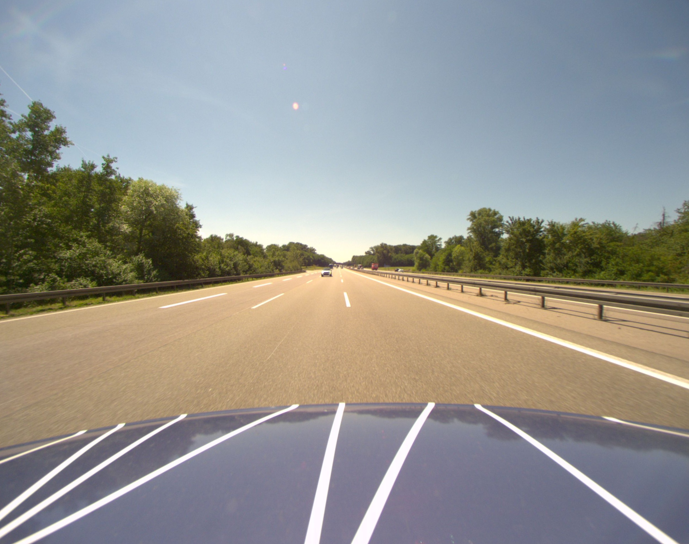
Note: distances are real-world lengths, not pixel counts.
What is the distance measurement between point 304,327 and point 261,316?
265cm

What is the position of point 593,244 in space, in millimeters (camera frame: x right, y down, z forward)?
(29228, -3181, 31204)

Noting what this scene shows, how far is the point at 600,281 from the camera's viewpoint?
2676 cm

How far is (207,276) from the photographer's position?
26.6 metres

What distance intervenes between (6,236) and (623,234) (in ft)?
277

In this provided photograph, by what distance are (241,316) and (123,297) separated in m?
11.6

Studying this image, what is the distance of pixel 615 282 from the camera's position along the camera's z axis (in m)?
25.3

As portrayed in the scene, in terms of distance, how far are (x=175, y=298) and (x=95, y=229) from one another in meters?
10.6

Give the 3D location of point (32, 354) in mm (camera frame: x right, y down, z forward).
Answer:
(-6435, 1689, 5382)

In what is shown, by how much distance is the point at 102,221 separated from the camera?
20.8m

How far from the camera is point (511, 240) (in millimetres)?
44965

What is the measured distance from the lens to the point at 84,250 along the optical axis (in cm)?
1576

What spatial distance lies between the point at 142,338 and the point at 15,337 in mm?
3539

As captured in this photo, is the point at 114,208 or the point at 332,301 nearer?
the point at 332,301

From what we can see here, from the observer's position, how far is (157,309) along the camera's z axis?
1129cm

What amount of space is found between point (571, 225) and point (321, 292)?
38.0 metres

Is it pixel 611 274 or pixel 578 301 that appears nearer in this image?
pixel 578 301

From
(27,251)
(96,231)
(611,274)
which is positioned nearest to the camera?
(27,251)

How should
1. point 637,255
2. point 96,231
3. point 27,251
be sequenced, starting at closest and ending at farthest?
point 27,251
point 96,231
point 637,255

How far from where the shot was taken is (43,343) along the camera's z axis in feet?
20.1

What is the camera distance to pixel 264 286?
2440 centimetres

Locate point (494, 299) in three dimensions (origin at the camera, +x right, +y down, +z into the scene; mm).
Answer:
(7098, 1312, 12552)

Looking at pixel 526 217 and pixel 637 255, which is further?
pixel 526 217
